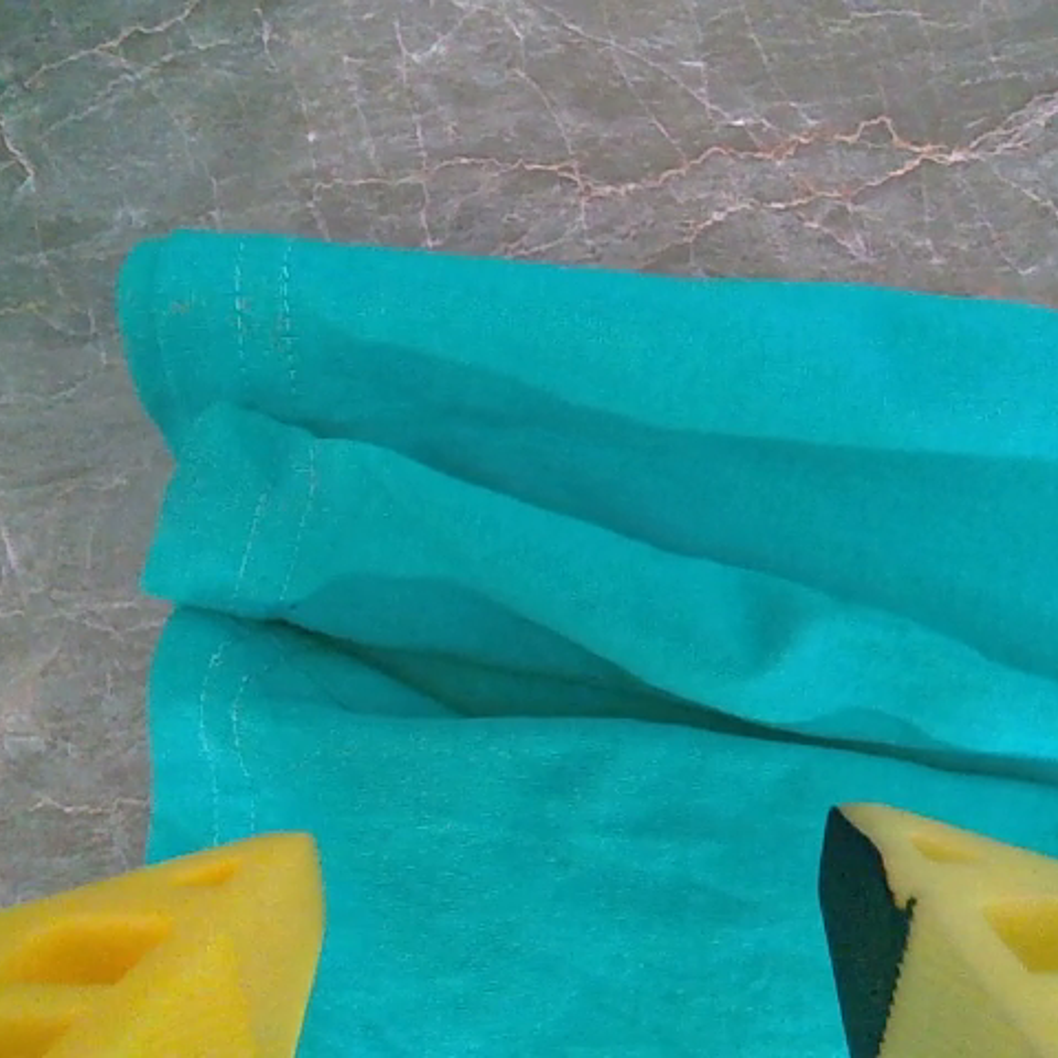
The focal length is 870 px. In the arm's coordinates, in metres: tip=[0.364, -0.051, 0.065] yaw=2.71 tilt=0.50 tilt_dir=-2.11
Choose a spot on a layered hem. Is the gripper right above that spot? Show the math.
Layered hem: pixel (591, 662)
Spot straight below the gripper: (558, 770)
Gap right in the picture ≈ 0.005 m
Gap up in the picture ≈ 0.017 m
Picture right, in the arm's axes = (cos(yaw), sin(yaw)) = (cos(2.71), sin(2.71)) = (-0.908, 0.418)
Picture up, in the arm's axes = (-sin(yaw), cos(yaw)) = (-0.418, -0.908)
Move = gap right × picture right + gap up × picture up = 0.005 × (-0.908, 0.418) + 0.017 × (-0.418, -0.908) = (-0.012, -0.013) m
Goal = tip + move = (0.364, -0.051) + (-0.012, -0.013) = (0.352, -0.064) m
Length of the move = √((-0.012)² + (-0.013)²) = 0.018 m
Lined up (within 0.02 m)? 0.018 < 0.02, so yes
